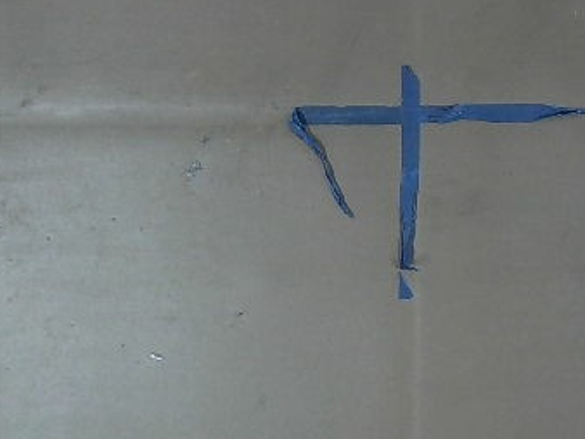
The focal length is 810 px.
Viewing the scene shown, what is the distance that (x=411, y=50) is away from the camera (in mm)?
427

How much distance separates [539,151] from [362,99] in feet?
0.33

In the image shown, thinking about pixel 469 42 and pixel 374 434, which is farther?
pixel 374 434

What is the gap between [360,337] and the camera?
1.484 ft

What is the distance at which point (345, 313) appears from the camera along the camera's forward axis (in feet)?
1.48

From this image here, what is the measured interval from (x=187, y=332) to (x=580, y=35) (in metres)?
0.27

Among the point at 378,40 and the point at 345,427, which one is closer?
the point at 378,40

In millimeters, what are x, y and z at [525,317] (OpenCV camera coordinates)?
(130, 55, 444)

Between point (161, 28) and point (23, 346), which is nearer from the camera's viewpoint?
point (161, 28)

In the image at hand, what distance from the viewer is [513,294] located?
443 millimetres

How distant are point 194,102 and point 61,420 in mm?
197

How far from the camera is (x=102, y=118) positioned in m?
0.44

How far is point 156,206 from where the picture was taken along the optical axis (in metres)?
0.45

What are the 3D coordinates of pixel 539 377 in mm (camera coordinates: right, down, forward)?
(140, 90, 449)

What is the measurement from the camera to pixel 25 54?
442 mm

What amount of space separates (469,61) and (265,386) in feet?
0.70

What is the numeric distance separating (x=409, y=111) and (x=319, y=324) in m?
0.13

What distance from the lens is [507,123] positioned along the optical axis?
42.9 cm

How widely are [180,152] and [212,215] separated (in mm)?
38

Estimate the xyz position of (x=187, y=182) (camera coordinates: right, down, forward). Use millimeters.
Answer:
(-57, -20, 446)

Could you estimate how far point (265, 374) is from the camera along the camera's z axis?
1.506ft
